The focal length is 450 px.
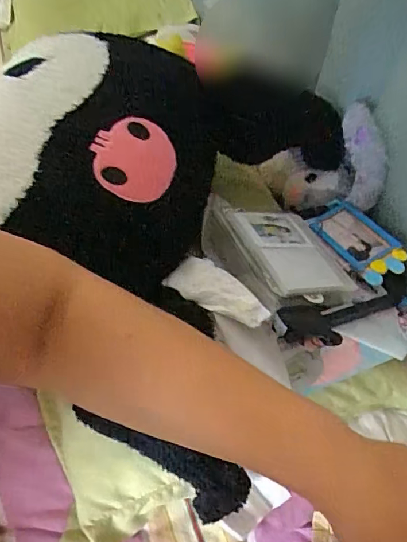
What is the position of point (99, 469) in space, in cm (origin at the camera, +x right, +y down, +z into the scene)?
(-11.1, 21.1, 46.4)

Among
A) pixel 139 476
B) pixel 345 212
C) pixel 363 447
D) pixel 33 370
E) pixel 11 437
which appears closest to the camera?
pixel 363 447

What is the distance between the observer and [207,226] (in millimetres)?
544

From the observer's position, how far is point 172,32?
33.76 inches

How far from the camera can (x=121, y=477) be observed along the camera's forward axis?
454 millimetres

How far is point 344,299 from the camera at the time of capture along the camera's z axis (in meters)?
0.524

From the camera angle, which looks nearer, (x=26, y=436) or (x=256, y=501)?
(x=256, y=501)

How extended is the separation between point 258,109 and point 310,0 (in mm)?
295

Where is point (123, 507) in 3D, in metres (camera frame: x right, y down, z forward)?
(-0.085, 0.250, 0.457)

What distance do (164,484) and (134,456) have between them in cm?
4.5

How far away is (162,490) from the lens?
464 mm

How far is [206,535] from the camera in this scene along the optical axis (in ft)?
1.531

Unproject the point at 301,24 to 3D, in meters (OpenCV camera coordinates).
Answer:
(0.086, -0.214, 0.421)

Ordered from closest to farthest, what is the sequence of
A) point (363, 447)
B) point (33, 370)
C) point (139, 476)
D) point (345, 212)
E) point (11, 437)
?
1. point (363, 447)
2. point (33, 370)
3. point (139, 476)
4. point (11, 437)
5. point (345, 212)

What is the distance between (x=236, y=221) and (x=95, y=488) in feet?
1.097

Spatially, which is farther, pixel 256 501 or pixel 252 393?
pixel 256 501

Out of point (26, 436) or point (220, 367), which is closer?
point (220, 367)

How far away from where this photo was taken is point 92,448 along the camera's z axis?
474 millimetres

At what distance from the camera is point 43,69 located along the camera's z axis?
1.859ft

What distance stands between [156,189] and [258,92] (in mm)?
266

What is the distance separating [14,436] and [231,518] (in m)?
0.268

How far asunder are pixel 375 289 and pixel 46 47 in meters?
0.562

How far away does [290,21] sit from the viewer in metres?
0.413
